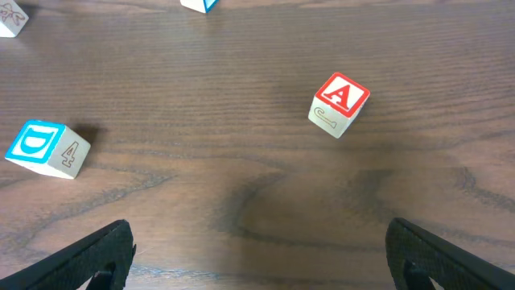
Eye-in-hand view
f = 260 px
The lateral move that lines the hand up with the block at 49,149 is 0.134 meters to the left.
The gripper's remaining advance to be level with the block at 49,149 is 0.079 meters.
